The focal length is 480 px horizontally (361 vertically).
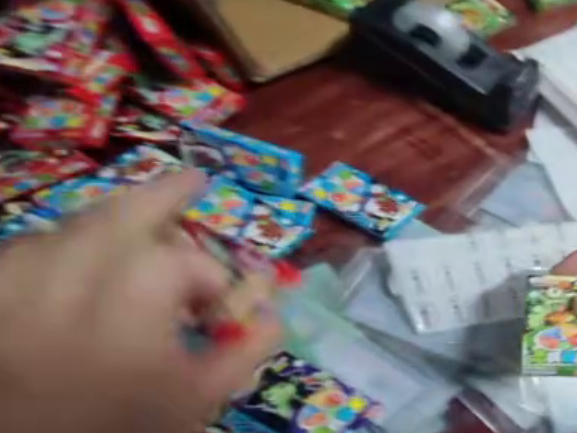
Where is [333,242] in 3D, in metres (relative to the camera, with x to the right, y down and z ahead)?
(0.029, 0.025, 0.402)

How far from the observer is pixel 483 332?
1.091ft

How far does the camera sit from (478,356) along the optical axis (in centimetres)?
32.4

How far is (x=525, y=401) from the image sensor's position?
0.301 metres

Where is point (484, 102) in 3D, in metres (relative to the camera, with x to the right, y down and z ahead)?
(0.143, -0.127, 0.389)

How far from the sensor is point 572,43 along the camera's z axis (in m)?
0.432

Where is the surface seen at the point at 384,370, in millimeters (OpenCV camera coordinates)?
(55, 139, 341)

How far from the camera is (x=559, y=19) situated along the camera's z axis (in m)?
0.453

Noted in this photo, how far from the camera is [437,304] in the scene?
0.337m

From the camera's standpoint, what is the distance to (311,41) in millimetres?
476

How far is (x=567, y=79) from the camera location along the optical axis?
427mm

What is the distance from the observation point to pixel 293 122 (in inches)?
18.87
